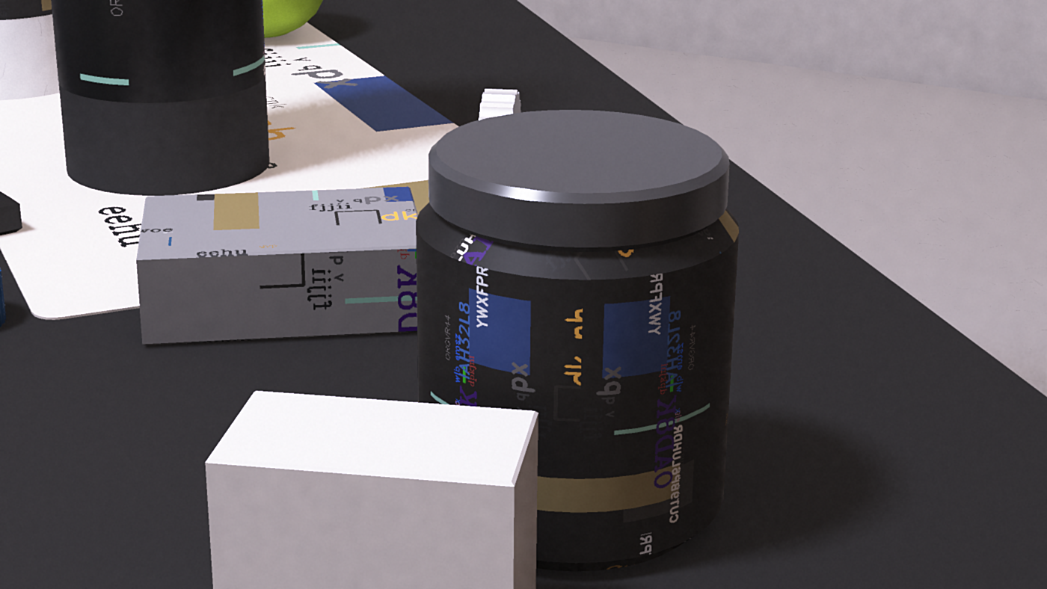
**Question:** Tell me how far it is between the jar near 588,317 and the box near 277,265.
**Answer:** My estimate is 18.9 cm.

**Question:** What is the distance between the camera and the spot at pixel 94,402?
**Answer:** I'd say 55.0 cm.

**Question:** Of the spot at pixel 301,198 and the jar near 588,317, which sits deeper in the scene?
**Answer:** It's the spot at pixel 301,198.

**Question:** how far is it the spot at pixel 582,401 to the spot at pixel 414,513
**Answer:** Close to 6.0 cm.

